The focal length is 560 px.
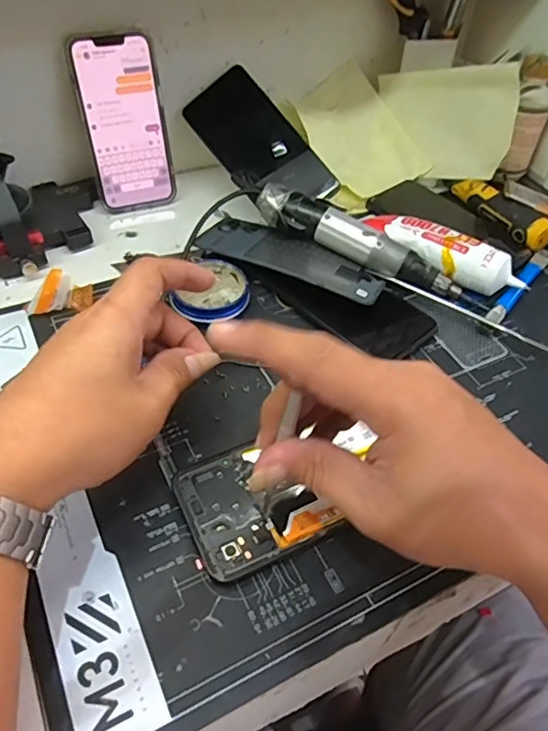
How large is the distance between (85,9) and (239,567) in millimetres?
456

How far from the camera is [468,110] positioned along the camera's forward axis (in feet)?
1.811

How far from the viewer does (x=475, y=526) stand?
0.778 feet

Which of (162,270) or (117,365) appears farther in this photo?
(162,270)

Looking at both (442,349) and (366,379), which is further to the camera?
(442,349)

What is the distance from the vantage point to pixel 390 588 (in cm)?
31.6

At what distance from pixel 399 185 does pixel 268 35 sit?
0.196m

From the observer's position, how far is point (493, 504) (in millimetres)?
235

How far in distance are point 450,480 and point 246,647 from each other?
14.8 cm

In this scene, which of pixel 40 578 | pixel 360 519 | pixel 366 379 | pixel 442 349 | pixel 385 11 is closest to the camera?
pixel 366 379

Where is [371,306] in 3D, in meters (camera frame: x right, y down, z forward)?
(0.079, -0.048, 0.446)

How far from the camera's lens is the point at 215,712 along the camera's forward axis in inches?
10.86

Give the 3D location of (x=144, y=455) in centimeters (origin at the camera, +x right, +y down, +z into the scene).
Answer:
(-8.5, 5.9, 36.6)

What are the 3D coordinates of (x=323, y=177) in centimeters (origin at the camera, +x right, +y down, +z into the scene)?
(4.7, -17.9, 53.0)

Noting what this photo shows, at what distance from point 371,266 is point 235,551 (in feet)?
0.917

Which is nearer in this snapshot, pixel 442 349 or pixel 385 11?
pixel 442 349

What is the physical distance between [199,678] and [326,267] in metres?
0.335

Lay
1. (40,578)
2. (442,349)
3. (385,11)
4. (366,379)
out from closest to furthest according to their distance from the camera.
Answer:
(366,379) < (40,578) < (442,349) < (385,11)

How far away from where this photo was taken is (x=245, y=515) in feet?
1.099

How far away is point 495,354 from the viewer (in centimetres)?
44.6

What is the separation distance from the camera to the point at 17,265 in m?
0.468

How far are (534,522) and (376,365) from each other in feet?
0.313

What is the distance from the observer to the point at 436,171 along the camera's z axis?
595mm
